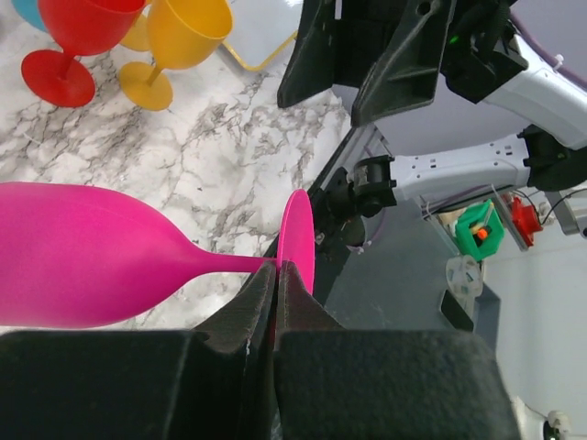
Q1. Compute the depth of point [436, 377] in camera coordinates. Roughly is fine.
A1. The camera is 3 cm from point [436, 377].

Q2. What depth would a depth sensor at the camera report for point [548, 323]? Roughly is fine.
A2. Approximately 230 cm.

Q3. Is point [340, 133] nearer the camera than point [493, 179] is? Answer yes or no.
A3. no

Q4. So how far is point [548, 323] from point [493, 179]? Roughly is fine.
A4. Around 234 cm.

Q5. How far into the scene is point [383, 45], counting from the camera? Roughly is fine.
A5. It's 27 cm away.

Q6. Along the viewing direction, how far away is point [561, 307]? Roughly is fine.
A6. Maybe 232 cm.

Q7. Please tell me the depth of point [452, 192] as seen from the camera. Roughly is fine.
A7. Depth: 91 cm.

